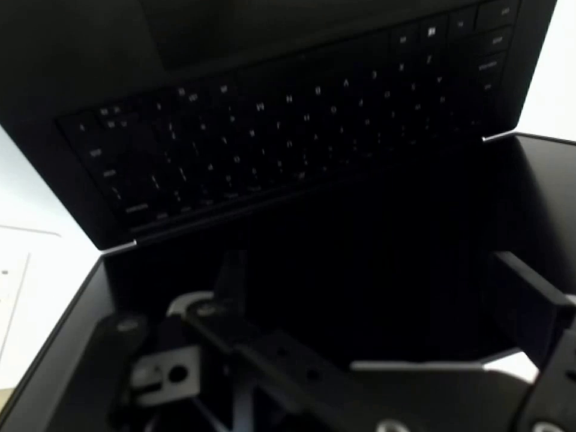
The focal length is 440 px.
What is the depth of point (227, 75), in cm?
26.0
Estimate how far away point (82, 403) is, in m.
0.083
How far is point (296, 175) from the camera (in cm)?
33.0
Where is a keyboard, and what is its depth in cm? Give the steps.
Pixel: (323, 113)
Edges: (91, 175), (503, 65)
Apparent size = √((503 − 91)² + (175 − 65)²) = 426 px
Real size ≈ 28.9 cm
Distance from the camera = focal length × real size ÷ apparent size = 440 × 28.9 ÷ 426 = 29.8 cm
